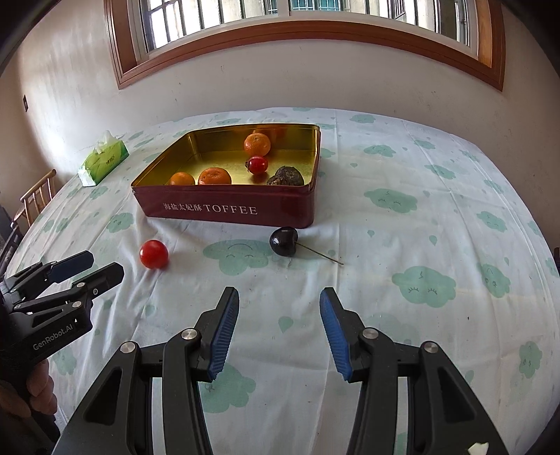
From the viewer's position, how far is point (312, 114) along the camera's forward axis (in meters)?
0.476

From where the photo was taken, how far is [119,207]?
291 mm

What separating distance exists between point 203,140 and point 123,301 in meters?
0.304

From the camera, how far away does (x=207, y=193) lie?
21.0 cm

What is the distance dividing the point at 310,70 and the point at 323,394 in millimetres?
741

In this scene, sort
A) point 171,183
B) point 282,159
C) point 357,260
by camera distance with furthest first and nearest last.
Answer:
point 282,159 > point 171,183 > point 357,260

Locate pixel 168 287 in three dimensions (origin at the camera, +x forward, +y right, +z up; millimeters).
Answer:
(185, -107, -49)

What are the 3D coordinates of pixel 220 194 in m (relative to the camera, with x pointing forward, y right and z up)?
(0.209, -0.059, 0.043)

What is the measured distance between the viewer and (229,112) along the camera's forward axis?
54.1cm

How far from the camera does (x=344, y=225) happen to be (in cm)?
22.1

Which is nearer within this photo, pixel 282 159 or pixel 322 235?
pixel 322 235

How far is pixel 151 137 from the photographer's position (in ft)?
1.717

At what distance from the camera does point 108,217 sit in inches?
10.92

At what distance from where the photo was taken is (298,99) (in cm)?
59.5

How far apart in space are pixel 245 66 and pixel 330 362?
784 millimetres

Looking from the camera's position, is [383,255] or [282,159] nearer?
[383,255]

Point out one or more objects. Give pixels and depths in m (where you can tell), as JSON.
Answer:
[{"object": "wooden chair", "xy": [34, 196]}, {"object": "dark cherry", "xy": [283, 241], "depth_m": 0.191}, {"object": "red tomato", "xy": [153, 253], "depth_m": 0.188}, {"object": "green tissue box", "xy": [103, 162], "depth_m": 0.374}, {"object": "red toffee tin", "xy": [223, 210], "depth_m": 0.226}]

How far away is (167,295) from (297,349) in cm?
12.8
